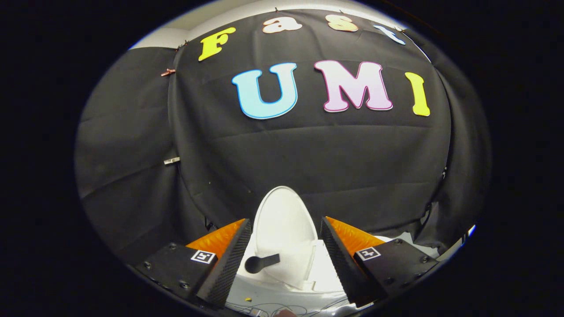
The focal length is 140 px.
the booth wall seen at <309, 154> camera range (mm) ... 671
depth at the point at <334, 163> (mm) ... 663
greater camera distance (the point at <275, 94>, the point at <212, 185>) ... point at <212, 185>
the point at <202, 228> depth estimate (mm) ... 823
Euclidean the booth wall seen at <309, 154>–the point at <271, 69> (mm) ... 521
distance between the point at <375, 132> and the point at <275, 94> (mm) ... 515
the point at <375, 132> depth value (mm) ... 576
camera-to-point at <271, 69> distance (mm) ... 555
